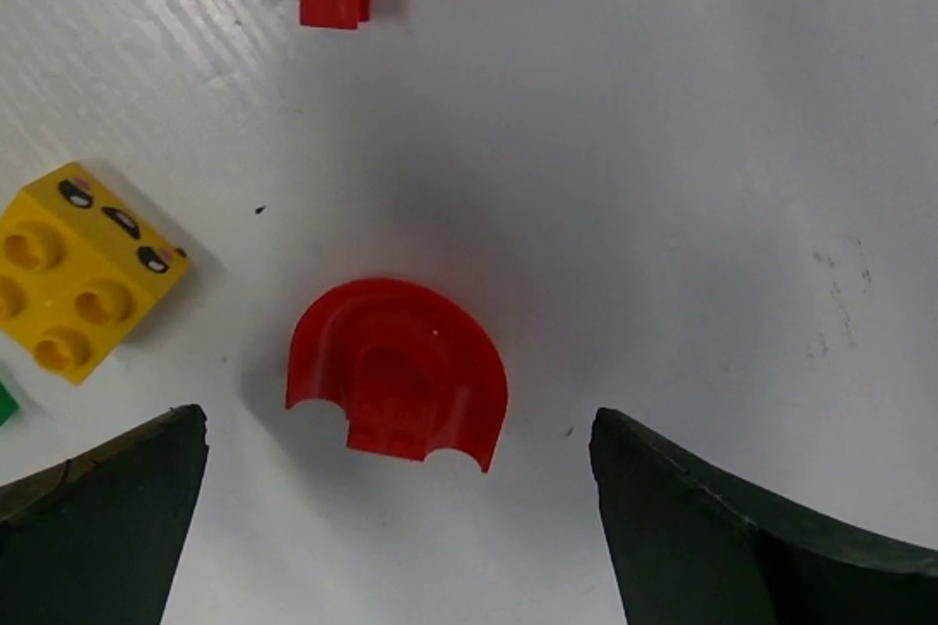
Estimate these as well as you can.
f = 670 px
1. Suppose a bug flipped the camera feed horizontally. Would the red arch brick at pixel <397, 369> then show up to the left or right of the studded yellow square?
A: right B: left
B
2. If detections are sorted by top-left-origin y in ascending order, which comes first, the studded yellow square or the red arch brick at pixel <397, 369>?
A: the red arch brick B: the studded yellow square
B
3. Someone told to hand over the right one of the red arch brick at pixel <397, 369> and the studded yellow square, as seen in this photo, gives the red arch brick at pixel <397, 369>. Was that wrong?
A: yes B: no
B
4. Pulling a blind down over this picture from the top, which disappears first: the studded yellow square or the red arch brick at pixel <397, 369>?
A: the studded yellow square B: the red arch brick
A
